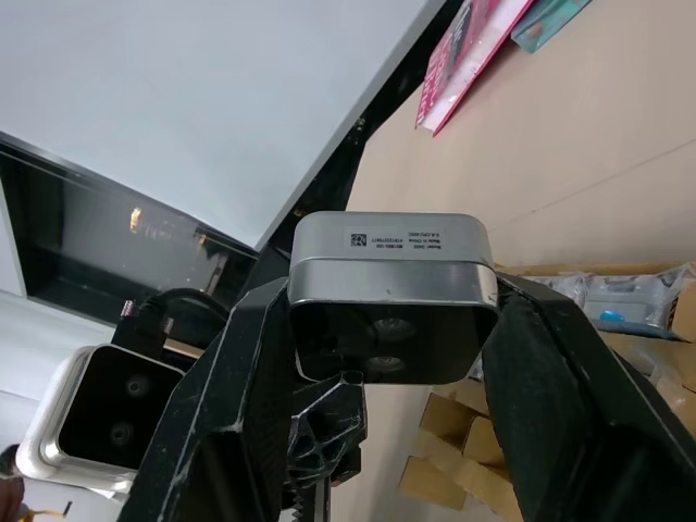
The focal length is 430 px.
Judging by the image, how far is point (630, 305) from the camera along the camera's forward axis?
19.4 cm

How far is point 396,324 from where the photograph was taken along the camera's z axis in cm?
8.6

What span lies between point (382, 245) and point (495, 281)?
2.3 cm

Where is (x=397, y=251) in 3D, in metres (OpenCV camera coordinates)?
(0.011, -0.002, 0.086)

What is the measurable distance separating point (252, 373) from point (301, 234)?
3.6 cm

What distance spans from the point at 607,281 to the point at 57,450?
241mm

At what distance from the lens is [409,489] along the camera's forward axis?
27.5cm

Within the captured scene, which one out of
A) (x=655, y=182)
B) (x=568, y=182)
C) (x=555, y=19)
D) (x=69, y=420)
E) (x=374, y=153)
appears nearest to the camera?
(x=69, y=420)

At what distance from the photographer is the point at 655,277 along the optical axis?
0.185 meters

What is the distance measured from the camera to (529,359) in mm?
73

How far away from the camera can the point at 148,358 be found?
183 mm

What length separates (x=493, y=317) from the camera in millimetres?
83

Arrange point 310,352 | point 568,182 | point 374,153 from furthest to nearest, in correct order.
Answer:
1. point 374,153
2. point 568,182
3. point 310,352

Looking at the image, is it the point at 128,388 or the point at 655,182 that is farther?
the point at 655,182

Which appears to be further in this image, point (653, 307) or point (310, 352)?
point (653, 307)

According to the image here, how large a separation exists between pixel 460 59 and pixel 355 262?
0.475 m

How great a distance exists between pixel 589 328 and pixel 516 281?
22 mm

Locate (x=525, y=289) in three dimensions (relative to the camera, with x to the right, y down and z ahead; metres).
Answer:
(0.036, 0.006, 0.083)

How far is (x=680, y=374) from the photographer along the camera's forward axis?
17.0 cm

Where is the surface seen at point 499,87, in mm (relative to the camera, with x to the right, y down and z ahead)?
(176, -191, 473)

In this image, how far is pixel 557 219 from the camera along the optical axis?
31.2 centimetres

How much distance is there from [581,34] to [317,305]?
1.396 feet
